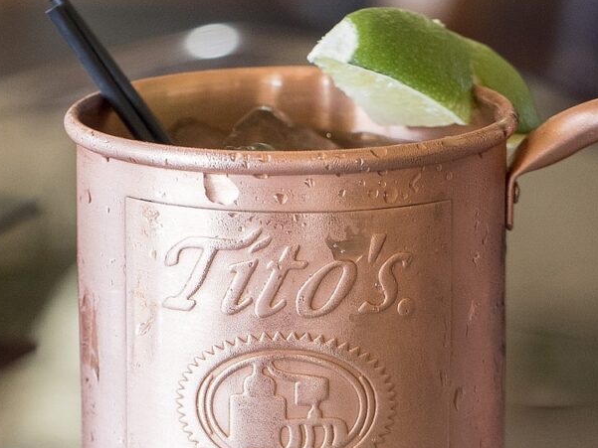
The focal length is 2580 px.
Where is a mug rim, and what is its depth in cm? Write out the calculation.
Pixel: (285, 158)
Edges: (68, 134), (507, 137)
Apparent size = sqrt((507 - 68)**2 + (137 - 134)**2) = 439 px
True size ~ 7.9 cm
Depth = focal length * true size / apparent size = 2580 * 7.9 / 439 = 46.4 cm
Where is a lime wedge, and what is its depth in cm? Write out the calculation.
Pixel: (416, 70)
Edges: (316, 44), (534, 102)
Apparent size = sqrt((534 - 316)**2 + (102 - 44)**2) = 226 px
True size ~ 4.3 cm
Depth = focal length * true size / apparent size = 2580 * 4.3 / 226 = 49.1 cm
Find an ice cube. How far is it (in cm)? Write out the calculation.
Pixel: (274, 133)
Edges: (232, 129), (337, 145)
Apparent size = sqrt((337 - 232)**2 + (145 - 129)**2) = 106 px
True size ~ 2.1 cm
Depth = focal length * true size / apparent size = 2580 * 2.1 / 106 = 51.1 cm
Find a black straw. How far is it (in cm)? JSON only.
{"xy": [105, 72], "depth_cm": 49.1}
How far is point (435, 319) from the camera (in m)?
0.476
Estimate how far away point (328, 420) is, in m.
0.472
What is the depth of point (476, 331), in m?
0.487
